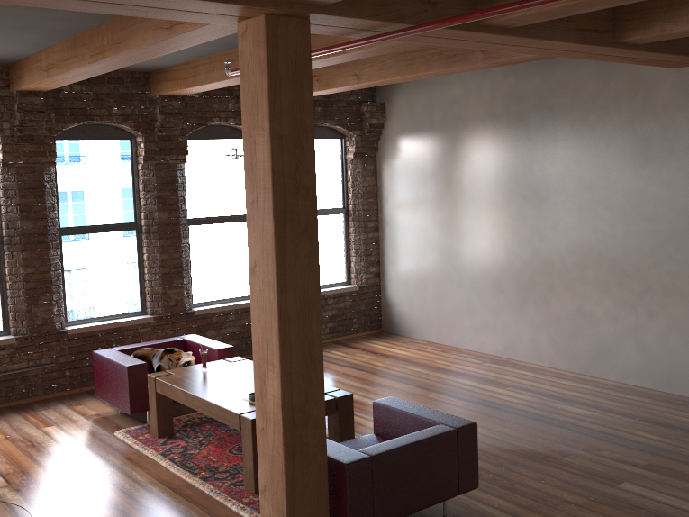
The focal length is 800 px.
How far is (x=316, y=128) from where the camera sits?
10379mm

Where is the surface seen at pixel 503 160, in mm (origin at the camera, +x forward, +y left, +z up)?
(9034, -1810, 1116)

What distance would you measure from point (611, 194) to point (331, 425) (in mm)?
3836

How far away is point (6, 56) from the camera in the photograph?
734 cm

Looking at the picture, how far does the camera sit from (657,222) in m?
7.57

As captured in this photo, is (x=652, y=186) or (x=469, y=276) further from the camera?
(x=469, y=276)

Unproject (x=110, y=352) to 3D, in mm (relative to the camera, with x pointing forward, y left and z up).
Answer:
(7674, 2224, -893)

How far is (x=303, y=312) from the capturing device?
14.5 ft

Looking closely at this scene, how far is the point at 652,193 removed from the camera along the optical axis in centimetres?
758

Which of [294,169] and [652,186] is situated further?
[652,186]

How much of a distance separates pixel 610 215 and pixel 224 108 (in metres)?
4.50

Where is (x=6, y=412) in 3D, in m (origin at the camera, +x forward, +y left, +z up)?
(7.92, 3.29, -1.51)

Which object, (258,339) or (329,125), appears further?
(329,125)

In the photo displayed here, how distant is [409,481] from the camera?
4840mm

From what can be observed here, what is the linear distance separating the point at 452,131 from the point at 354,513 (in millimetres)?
6000

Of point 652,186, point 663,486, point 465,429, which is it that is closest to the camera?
point 465,429

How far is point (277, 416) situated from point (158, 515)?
1558 millimetres

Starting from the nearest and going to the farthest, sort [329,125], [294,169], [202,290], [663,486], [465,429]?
[294,169], [465,429], [663,486], [202,290], [329,125]

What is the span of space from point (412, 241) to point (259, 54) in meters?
6.39

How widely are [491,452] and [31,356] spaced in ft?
15.8

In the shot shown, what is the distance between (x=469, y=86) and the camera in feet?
30.6

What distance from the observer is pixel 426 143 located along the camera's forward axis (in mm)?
10015

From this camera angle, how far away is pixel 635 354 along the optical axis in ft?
26.0
